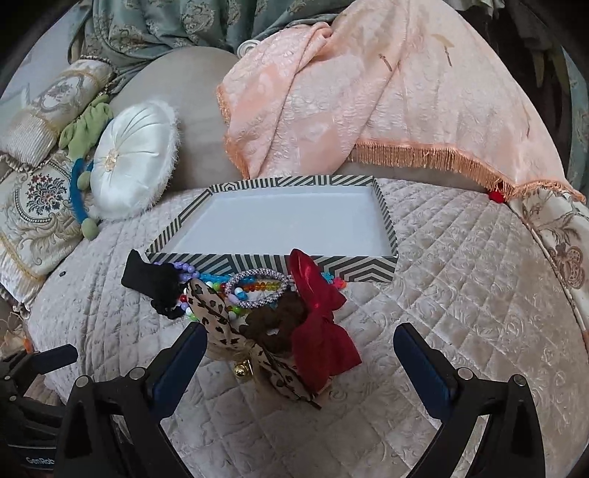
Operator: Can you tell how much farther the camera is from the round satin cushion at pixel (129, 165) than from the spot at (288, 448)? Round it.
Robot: Around 32 centimetres deeper.
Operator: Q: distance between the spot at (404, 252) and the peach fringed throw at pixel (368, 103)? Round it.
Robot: Roughly 32 centimetres.
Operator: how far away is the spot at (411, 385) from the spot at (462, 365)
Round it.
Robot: Just about 5 centimetres.
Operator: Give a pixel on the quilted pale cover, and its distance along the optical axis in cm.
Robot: (459, 279), 22 centimetres
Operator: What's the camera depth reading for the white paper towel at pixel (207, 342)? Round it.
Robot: I can't find the white paper towel in this picture.
